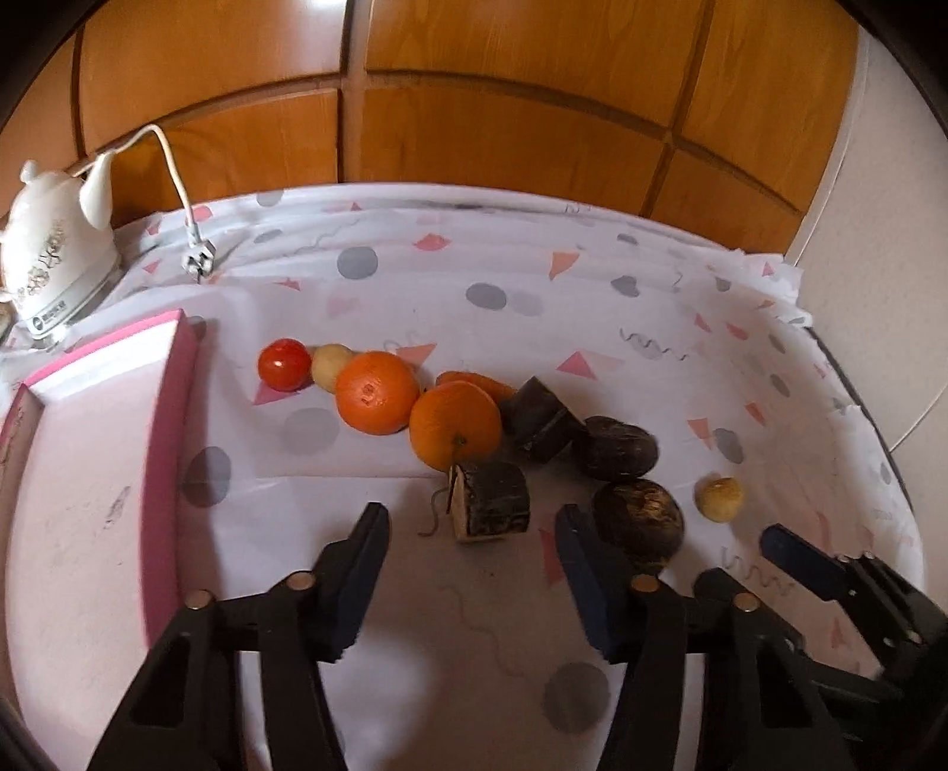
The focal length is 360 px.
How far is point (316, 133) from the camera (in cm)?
27.5
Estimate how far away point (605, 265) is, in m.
0.288
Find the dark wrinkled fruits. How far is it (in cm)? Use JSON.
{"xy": [639, 518], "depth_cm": 13.8}
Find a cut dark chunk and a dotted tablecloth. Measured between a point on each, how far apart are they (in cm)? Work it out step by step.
Cut dark chunk: at (490, 499), depth ≈ 12.6 cm
Dotted tablecloth: at (474, 641), depth ≈ 11.9 cm
Offset in the image plane ≈ 5.6 cm
Depth offset = 12.6 - 11.9 = 0.7 cm
Total distance = √(offset in the image plane² + depth offset²) = √(5.6² + 0.7²) = 5.6 cm
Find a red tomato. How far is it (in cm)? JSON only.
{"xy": [283, 364], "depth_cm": 16.7}
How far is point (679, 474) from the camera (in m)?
0.184
